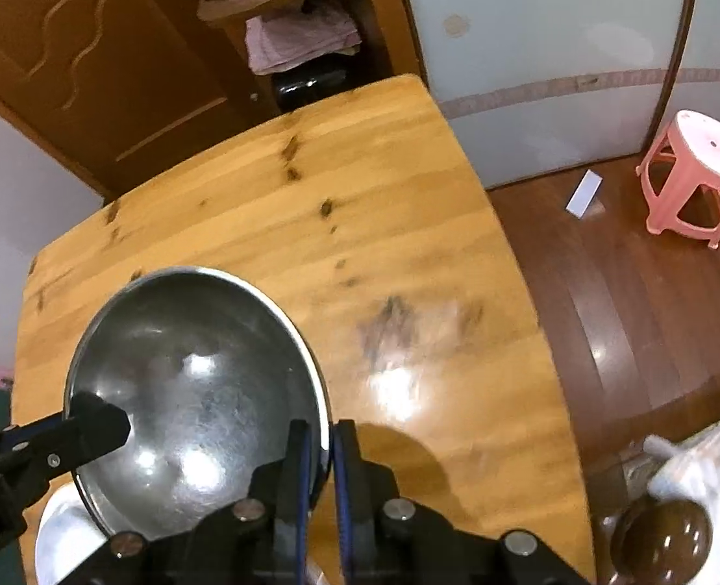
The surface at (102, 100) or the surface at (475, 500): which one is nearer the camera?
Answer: The surface at (475, 500)
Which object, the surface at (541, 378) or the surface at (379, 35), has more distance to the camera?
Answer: The surface at (379, 35)
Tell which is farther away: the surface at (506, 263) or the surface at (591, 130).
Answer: The surface at (591, 130)
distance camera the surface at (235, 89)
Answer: 128.1 centimeters
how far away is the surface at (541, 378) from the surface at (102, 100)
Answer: 155.3 centimeters
